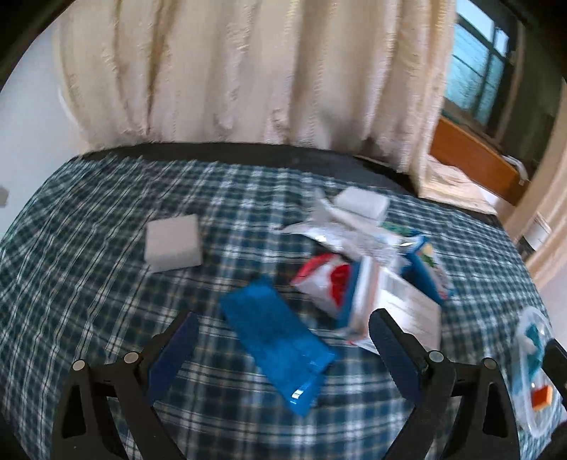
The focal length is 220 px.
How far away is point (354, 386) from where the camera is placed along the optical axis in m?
0.135

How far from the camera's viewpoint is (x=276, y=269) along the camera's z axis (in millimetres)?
201

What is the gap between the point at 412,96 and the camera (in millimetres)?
208

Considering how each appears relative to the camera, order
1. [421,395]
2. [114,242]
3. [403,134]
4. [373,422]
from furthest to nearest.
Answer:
[403,134], [114,242], [373,422], [421,395]

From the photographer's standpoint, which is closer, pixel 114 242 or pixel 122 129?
pixel 114 242

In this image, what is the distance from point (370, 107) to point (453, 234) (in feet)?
0.822

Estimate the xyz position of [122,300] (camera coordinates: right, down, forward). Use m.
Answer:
(-0.145, 0.046, 0.151)

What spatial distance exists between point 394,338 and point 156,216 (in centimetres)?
25.9

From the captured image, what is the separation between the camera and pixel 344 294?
0.501 ft

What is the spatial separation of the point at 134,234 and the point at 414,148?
1.386 feet

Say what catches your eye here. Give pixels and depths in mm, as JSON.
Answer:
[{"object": "sponge", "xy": [173, 242], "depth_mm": 171}, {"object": "pouch", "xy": [279, 340], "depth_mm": 133}]

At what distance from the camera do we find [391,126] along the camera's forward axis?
0.866 ft

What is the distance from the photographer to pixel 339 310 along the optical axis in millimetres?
145

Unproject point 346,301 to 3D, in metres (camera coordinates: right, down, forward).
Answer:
(0.043, 0.037, 0.146)

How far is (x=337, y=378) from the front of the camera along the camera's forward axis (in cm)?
13.9

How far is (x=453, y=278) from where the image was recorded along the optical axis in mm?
226

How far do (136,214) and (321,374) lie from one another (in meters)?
0.262

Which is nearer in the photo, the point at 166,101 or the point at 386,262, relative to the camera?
the point at 386,262
